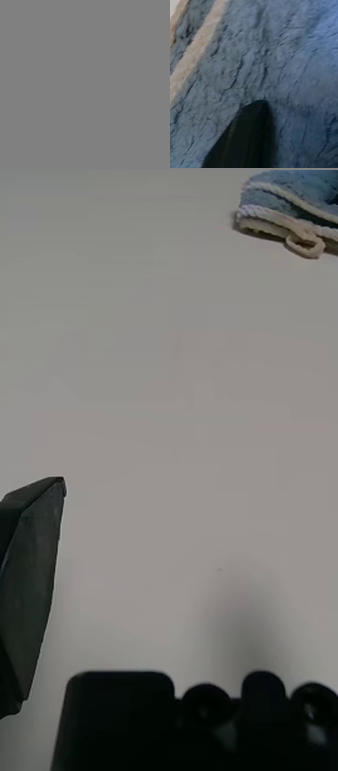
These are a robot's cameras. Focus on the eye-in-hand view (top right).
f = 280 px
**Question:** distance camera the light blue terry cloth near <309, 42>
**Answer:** about 0.100 m

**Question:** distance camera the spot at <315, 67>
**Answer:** about 0.096 m

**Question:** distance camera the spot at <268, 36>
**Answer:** about 0.108 m

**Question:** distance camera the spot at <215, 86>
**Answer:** about 0.111 m

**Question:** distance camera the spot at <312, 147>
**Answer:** about 0.092 m

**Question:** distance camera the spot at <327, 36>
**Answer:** about 0.097 m

